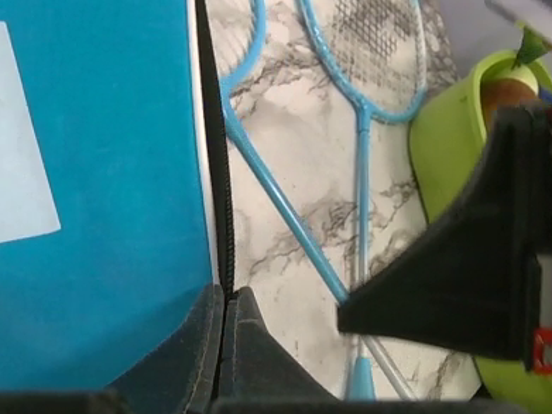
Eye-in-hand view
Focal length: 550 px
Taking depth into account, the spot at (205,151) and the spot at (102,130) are 3.0 cm apart.
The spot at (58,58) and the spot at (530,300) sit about 18.5 cm from each other.
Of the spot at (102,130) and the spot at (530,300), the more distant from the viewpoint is the spot at (530,300).
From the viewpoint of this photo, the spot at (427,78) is 59.5 cm away.
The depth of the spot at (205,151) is 15.0 cm.
